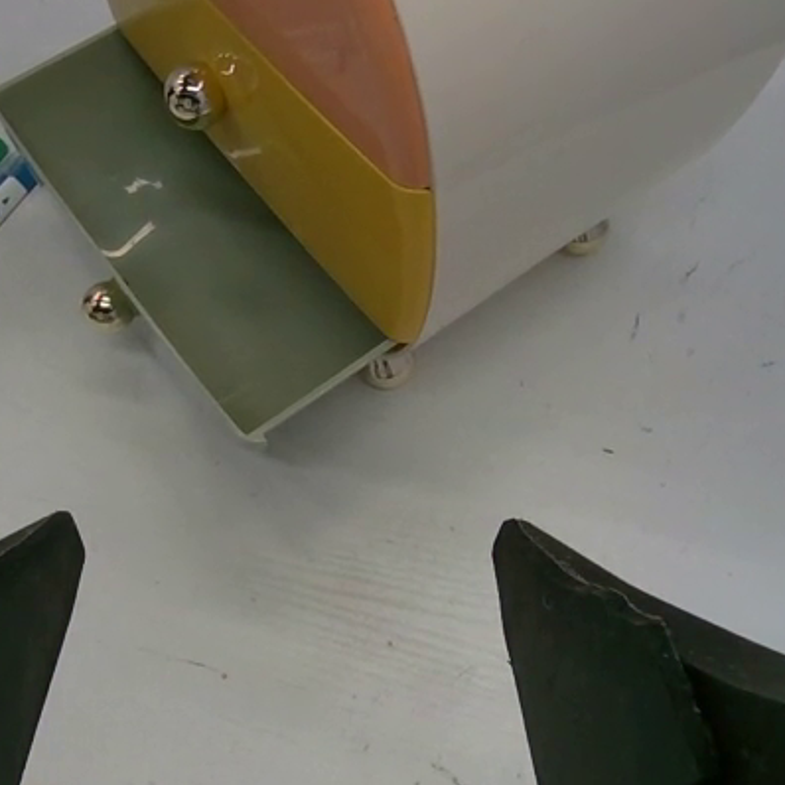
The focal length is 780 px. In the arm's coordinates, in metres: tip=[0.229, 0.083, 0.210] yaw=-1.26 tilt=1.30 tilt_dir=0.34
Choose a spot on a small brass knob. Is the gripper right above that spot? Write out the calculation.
Small brass knob: at (192, 91)
Going straight down, the gripper lands at: (343, 674)
Offset right in the image ≈ -0.045 m
Offset up in the image ≈ 0.180 m
Image right, in the arm's axes = (cos(yaw), sin(yaw)) = (cos(-1.26), sin(-1.26)) = (0.306, -0.952)
Image up, in the arm's axes = (-sin(yaw), cos(yaw)) = (0.952, 0.306)
Move = offset right × image right + offset up × image up = -0.045 × (0.306, -0.952) + 0.180 × (0.952, 0.306) = (0.158, 0.098) m
Goal = tip + move = (0.229, 0.083) + (0.158, 0.098) = (0.387, 0.181) m
Distance to move = √(0.158² + 0.098²) = 0.186 m
Lined up (within 0.02 m)? 0.186 ≥ 0.02, so no
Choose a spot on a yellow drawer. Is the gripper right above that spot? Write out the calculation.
Yellow drawer: at (363, 225)
Going straight down, the gripper lands at: (343, 674)
Offset right in the image ≈ 0.015 m
Offset up in the image ≈ 0.117 m
Image right, in the arm's axes = (cos(yaw), sin(yaw)) = (cos(-1.26), sin(-1.26)) = (0.306, -0.952)
Image up, in the arm's axes = (-sin(yaw), cos(yaw)) = (0.952, 0.306)
Move = offset right × image right + offset up × image up = 0.015 × (0.306, -0.952) + 0.117 × (0.952, 0.306) = (0.116, 0.022) m
Goal = tip + move = (0.229, 0.083) + (0.116, 0.022) = (0.345, 0.105) m
Distance to move = √(0.116² + 0.022²) = 0.118 m
Lined up (within 0.02 m)? 0.118 ≥ 0.02, so no
